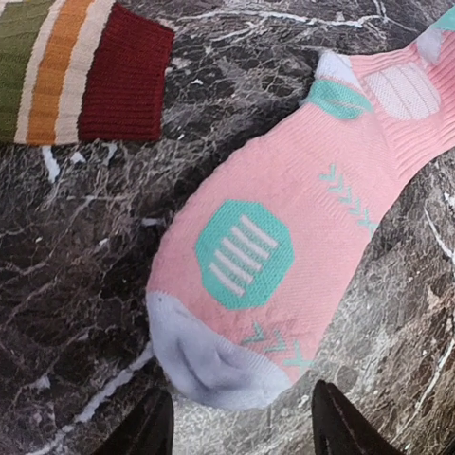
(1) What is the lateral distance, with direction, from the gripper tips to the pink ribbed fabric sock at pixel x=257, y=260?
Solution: 0.7 cm to the right.
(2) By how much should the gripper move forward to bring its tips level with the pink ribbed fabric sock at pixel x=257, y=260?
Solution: 6.3 cm.
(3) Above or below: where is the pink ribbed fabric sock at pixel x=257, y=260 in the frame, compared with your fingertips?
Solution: Above.
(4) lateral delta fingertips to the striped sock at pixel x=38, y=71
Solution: 9.5 cm to the left.
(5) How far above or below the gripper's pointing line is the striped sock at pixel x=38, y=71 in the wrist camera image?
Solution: 10.3 cm up.
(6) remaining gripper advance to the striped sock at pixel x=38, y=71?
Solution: 8.0 cm.
